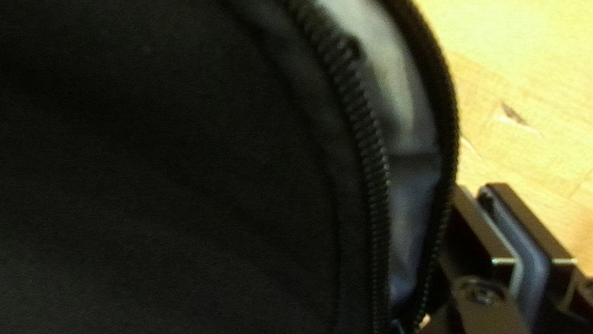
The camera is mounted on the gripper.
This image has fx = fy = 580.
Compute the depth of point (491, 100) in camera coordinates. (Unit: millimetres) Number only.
222
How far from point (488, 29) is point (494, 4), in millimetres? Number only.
9
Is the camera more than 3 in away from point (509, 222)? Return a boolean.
True
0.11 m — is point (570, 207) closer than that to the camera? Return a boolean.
False
